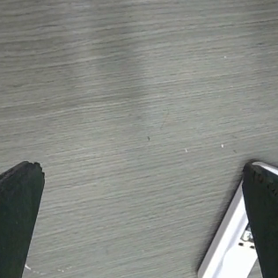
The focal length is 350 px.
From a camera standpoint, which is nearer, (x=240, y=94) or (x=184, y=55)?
(x=184, y=55)

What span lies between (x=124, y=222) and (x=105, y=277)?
5.7cm

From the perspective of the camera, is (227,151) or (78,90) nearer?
(78,90)

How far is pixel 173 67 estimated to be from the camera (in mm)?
275

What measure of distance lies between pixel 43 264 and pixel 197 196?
14.6 centimetres

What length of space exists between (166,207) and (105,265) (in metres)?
0.075

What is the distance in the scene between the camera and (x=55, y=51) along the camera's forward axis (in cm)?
25.1

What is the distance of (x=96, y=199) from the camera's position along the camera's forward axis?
293mm

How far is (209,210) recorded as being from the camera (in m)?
0.324

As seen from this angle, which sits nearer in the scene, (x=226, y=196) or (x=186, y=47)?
(x=186, y=47)

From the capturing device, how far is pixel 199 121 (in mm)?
295

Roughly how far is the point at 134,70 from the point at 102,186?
3.88 inches

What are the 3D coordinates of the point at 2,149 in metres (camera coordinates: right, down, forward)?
(-0.103, 0.008, 0.263)

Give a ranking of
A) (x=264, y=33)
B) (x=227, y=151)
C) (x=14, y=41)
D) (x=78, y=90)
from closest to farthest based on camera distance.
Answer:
1. (x=14, y=41)
2. (x=78, y=90)
3. (x=264, y=33)
4. (x=227, y=151)

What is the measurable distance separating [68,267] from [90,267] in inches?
0.76

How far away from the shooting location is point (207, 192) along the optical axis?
0.318 meters

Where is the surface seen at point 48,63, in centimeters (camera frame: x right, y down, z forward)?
(-6.6, -5.5, 25.3)

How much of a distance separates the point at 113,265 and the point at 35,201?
0.645 feet

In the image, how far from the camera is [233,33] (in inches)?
10.98

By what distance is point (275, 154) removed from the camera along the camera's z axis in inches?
12.76

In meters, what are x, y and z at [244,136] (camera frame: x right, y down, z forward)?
(0.095, -0.002, 0.310)

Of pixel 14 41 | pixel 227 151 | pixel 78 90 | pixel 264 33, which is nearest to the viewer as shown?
pixel 14 41

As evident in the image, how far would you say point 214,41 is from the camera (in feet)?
0.909
